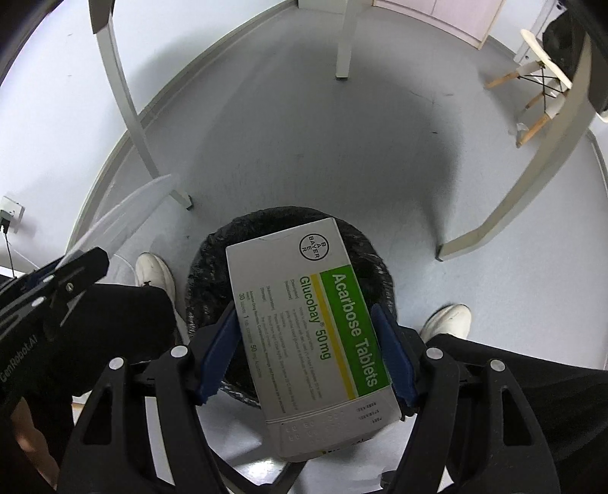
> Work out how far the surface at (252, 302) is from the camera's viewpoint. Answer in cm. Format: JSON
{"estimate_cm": 10.8}
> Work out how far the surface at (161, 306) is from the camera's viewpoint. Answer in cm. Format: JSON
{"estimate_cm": 38.0}
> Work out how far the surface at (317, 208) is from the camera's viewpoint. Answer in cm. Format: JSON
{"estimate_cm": 54.4}
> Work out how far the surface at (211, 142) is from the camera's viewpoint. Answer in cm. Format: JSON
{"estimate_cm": 59.5}
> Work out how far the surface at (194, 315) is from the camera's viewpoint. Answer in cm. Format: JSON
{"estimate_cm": 25.5}
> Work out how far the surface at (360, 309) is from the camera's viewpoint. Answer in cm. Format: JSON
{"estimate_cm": 10.6}
